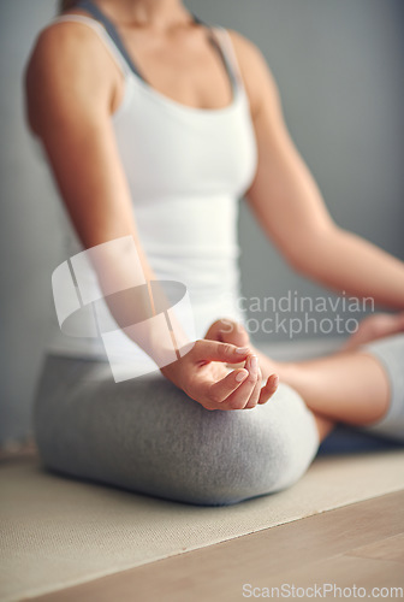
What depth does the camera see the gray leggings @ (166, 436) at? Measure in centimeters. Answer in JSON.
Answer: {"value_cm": 139.7}
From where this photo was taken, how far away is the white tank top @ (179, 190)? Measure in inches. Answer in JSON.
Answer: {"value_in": 63.8}
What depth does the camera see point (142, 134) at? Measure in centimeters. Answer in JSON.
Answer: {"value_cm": 158.4}
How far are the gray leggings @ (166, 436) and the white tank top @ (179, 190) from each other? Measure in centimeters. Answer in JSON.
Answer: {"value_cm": 38.1}
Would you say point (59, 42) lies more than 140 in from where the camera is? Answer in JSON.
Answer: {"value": false}
